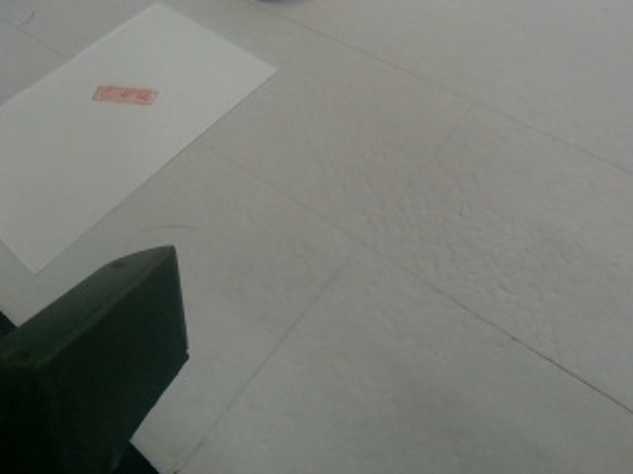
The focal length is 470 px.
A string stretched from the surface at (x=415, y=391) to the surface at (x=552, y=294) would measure 6.3 centimeters.
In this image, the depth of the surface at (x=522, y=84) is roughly 21.7 centimeters.
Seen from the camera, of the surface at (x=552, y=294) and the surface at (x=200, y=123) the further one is the surface at (x=200, y=123).
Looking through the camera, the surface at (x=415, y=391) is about 16.0 centimeters away.
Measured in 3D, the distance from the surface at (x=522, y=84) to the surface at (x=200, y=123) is 16.0 centimeters.
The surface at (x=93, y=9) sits 30.0 centimeters from the camera.
